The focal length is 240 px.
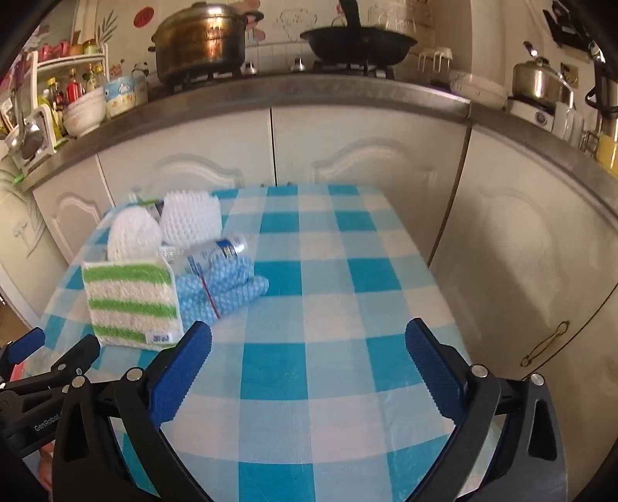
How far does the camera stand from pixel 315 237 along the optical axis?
0.315 metres

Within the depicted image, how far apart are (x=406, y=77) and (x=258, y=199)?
0.773 metres

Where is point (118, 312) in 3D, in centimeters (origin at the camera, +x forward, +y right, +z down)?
(16.7, -18.3, 5.5)

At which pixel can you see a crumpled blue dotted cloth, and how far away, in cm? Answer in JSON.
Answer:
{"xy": [228, 290], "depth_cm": 21.7}

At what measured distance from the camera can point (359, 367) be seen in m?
0.182

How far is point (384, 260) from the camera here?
282mm

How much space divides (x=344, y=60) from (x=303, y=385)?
0.668 m

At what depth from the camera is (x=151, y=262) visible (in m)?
0.170

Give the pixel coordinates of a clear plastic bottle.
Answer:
[218, 251]

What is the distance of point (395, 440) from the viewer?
13.1cm

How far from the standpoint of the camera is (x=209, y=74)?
0.433 meters

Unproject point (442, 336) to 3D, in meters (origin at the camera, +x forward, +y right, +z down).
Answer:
(0.199, 0.130, 0.079)

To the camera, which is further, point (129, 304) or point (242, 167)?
point (242, 167)

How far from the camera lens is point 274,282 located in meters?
0.254

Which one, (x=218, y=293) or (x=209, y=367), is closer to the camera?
(x=209, y=367)

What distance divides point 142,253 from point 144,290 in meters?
0.054

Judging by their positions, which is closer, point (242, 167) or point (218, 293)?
point (218, 293)

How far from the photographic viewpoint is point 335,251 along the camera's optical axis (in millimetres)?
294

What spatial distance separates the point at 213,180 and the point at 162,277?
313 millimetres
